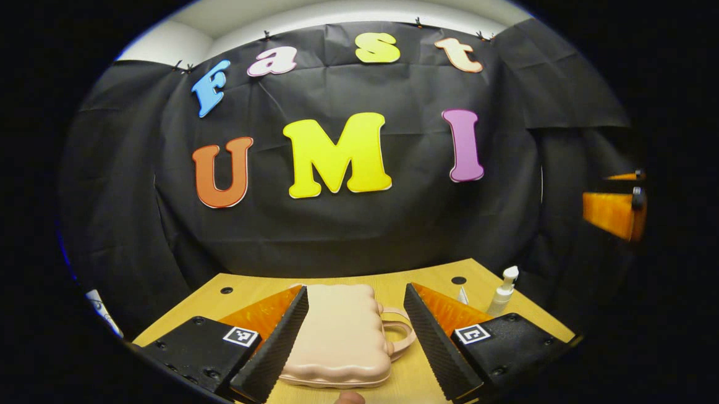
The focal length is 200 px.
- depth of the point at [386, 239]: 26 inches
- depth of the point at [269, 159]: 24 inches
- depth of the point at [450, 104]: 23 inches
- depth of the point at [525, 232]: 25 inches
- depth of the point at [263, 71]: 22 inches
